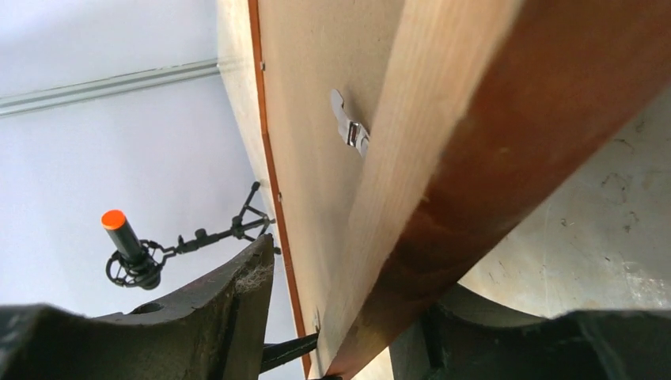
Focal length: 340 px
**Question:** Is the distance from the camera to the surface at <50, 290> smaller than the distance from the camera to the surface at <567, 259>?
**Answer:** No.

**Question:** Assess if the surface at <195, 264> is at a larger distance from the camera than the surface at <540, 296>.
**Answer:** Yes.

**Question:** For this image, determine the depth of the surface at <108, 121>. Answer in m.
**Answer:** 0.791 metres.

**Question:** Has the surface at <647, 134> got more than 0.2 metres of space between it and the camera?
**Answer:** No.

